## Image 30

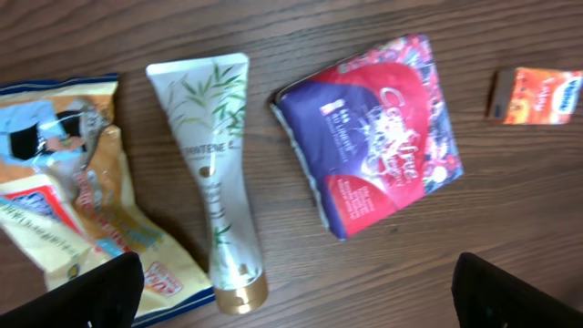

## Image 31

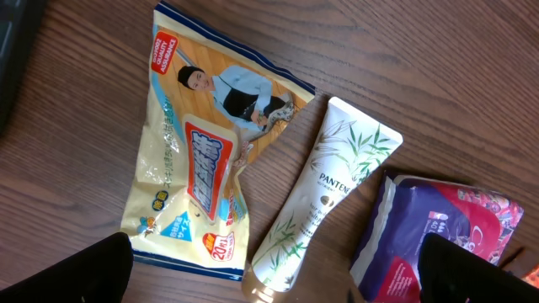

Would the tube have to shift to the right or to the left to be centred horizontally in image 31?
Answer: Left.
